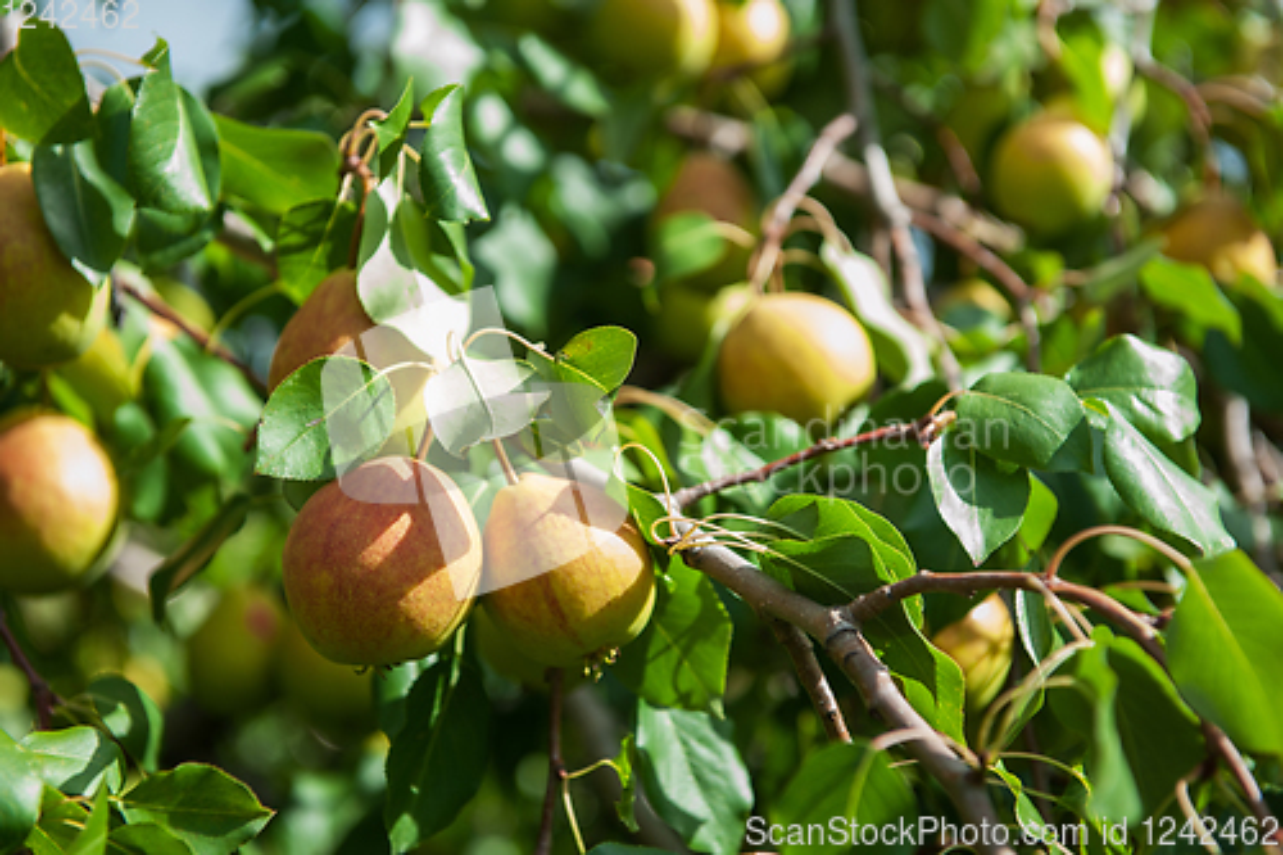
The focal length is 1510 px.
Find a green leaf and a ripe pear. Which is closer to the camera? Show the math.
Green leaf: at (437, 753), depth ≈ 53.5 cm
Ripe pear: at (383, 563), depth ≈ 43.9 cm
Comparison: 43.9 < 53.5
Closer to the camera: ripe pear
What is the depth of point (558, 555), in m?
0.448
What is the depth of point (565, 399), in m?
0.469
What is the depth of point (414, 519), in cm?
44.6
